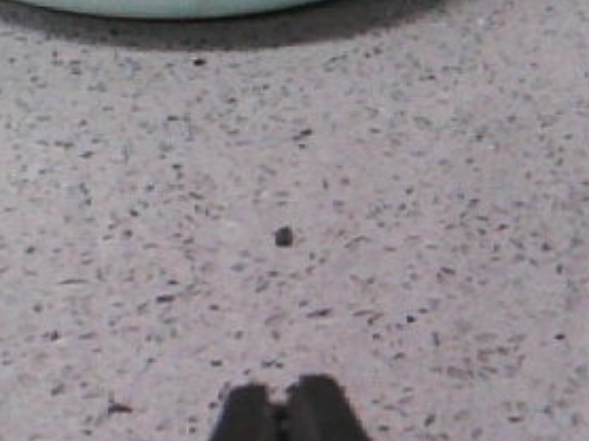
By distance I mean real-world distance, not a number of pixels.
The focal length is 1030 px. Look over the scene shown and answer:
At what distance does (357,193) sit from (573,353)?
5.6 cm

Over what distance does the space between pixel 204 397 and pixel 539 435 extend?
0.05 m

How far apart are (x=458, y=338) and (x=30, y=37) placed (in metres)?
0.14

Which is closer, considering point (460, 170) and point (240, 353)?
point (240, 353)

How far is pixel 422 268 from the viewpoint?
19.7 centimetres

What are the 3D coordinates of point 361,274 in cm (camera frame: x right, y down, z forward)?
(1.3, 1.0, 19.5)

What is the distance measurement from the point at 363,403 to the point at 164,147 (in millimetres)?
82

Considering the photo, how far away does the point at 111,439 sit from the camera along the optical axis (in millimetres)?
166

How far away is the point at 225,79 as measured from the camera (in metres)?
0.25

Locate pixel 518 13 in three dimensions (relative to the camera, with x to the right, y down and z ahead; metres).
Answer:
(0.059, -0.055, 0.272)

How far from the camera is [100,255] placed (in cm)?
19.9

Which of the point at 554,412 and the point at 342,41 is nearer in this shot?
the point at 554,412

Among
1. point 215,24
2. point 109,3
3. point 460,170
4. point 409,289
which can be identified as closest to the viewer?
point 409,289

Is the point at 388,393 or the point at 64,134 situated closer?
the point at 388,393

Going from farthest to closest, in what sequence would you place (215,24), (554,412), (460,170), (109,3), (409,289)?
(215,24) > (109,3) > (460,170) > (409,289) > (554,412)

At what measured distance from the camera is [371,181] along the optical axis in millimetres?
217

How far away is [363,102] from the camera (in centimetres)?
24.0

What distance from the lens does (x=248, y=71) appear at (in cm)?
25.1

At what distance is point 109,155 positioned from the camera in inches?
8.82

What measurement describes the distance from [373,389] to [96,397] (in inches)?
1.81

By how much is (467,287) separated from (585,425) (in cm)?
3.5

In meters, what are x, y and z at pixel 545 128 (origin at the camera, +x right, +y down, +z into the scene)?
(0.056, -0.021, 0.232)

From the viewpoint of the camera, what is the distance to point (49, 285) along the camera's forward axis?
0.19 metres
